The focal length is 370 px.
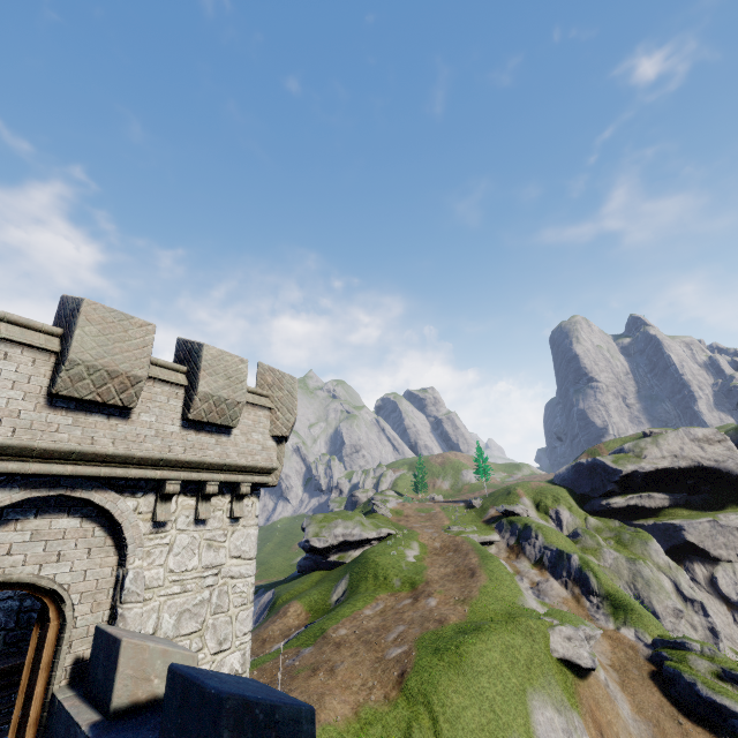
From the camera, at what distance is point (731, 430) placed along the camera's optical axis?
2473 inches

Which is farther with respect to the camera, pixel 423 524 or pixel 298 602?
pixel 423 524

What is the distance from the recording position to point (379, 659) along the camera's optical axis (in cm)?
2722

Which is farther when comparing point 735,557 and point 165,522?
point 735,557

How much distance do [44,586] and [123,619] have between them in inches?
58.8

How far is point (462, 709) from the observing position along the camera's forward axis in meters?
22.8

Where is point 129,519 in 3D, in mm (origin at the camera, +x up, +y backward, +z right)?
(-3039, -7453, -4833)

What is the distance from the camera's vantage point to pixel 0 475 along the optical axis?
5988 mm

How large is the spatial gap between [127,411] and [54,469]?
1525 mm

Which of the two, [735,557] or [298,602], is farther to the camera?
[735,557]

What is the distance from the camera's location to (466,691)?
2367cm

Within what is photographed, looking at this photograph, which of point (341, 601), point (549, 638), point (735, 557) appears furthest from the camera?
point (735, 557)

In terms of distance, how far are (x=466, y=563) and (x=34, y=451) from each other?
4367 centimetres

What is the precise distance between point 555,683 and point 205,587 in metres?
28.8

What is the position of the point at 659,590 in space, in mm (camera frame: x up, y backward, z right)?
(-26093, -43375, 34090)

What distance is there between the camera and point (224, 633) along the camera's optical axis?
8711 millimetres

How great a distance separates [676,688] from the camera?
88.4ft

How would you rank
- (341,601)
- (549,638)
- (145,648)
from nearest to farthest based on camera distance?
(145,648), (549,638), (341,601)

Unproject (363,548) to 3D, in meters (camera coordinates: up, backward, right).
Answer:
(-25.42, -52.31, -0.74)

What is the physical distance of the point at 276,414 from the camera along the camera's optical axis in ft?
35.6

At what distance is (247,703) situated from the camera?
12.6 feet

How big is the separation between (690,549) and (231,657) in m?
67.7

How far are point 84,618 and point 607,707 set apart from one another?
3400 cm
